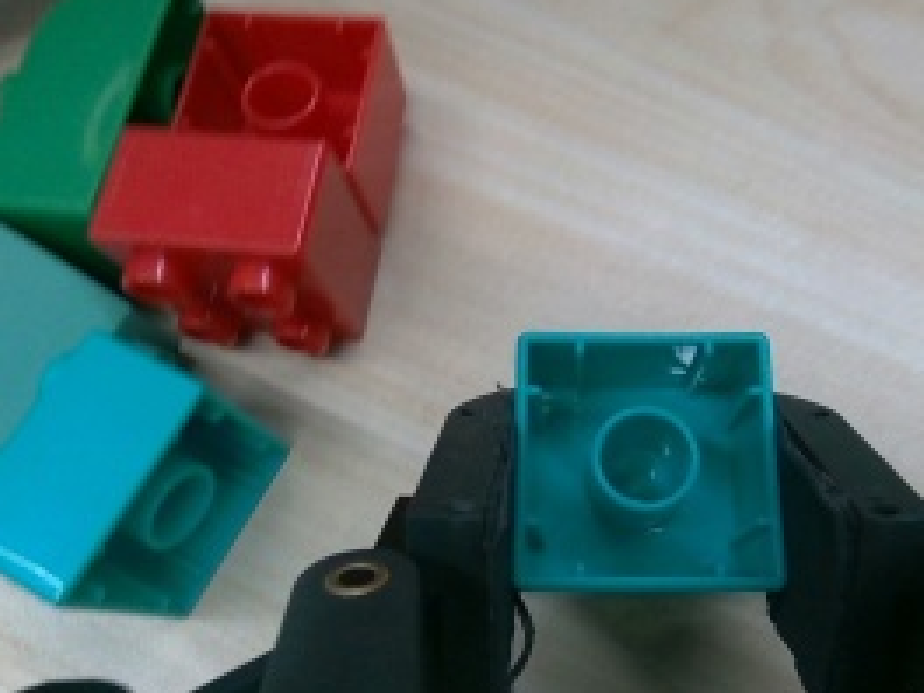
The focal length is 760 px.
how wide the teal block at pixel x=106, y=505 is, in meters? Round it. Just about 0.03 meters.
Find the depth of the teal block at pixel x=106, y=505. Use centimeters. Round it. Approximately 9 centimeters.
